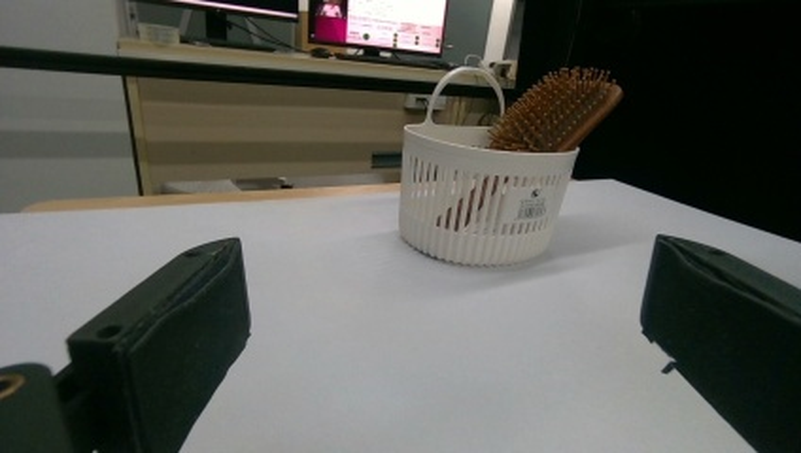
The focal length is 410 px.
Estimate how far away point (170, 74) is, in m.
0.95
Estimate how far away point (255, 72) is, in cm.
104.0
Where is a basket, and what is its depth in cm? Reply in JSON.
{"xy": [482, 193], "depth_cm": 32.2}
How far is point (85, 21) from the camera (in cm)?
105.7
